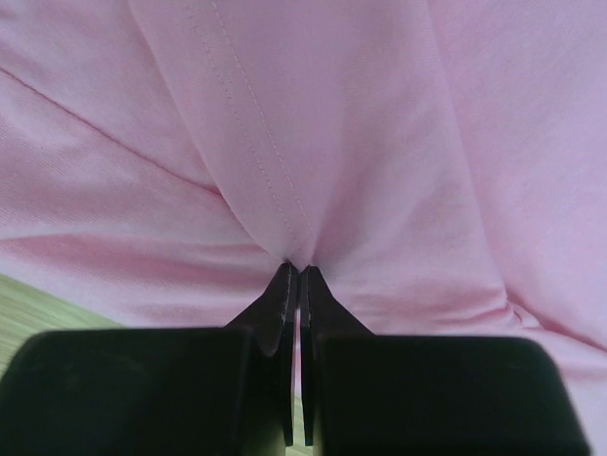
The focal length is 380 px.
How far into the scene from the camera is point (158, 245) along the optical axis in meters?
0.14

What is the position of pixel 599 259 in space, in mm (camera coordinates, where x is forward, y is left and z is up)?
(168, -132, -14)

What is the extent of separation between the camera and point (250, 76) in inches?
4.57

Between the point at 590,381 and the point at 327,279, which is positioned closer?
the point at 327,279

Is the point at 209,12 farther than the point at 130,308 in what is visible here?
No

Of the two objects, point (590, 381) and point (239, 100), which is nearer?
point (239, 100)

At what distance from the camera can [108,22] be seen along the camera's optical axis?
10.5 cm

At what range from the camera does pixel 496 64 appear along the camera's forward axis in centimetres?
12.1

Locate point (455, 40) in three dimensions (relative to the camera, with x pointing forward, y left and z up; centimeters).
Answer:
(11.5, -4.6, 5.7)

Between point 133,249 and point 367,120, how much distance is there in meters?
0.09

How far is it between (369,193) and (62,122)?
101 mm

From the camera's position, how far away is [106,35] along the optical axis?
0.11 meters

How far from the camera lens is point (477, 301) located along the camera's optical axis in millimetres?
161

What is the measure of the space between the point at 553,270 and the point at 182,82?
0.17 meters

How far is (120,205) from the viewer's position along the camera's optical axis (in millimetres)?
128

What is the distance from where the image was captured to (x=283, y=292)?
10.8cm

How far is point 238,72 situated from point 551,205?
13.0 cm

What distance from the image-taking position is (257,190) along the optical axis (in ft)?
0.43

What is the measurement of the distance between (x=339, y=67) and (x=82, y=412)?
0.11 m

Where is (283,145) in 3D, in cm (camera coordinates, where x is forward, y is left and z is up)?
(12.7, 0.6, 2.7)

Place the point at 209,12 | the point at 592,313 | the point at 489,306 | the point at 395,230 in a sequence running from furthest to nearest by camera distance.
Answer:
the point at 592,313 → the point at 489,306 → the point at 395,230 → the point at 209,12

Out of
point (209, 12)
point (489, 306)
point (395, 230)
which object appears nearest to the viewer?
point (209, 12)

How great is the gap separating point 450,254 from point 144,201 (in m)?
0.11
